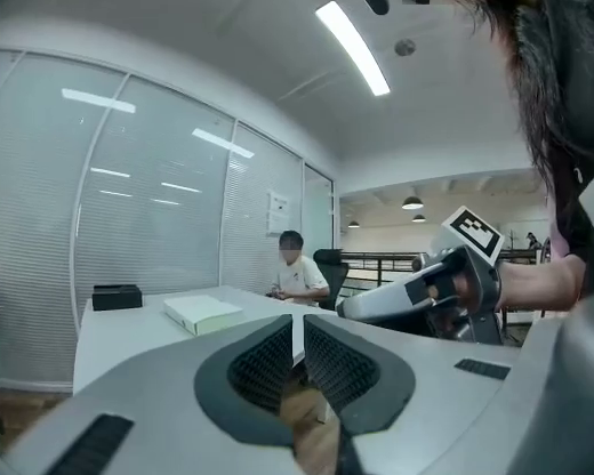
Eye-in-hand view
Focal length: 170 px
Input: Which is the closer of the two, the spot at pixel x=259, y=99 or the spot at pixel x=191, y=268?
Output: the spot at pixel x=191, y=268
Input: 3.3 meters: is the spot at pixel x=262, y=87 farther than that from the camera? Answer yes or no.
Output: no
Input: How far is the spot at pixel x=368, y=106 from me, looking through this camera?
Output: 2.35 meters
Input: How far away does the spot at pixel x=206, y=240 sit from the point where this was shot?
Output: 1.25 meters
Input: Which is nearer in depth, the spot at pixel x=141, y=296 or the spot at pixel x=210, y=286?
Output: the spot at pixel x=141, y=296
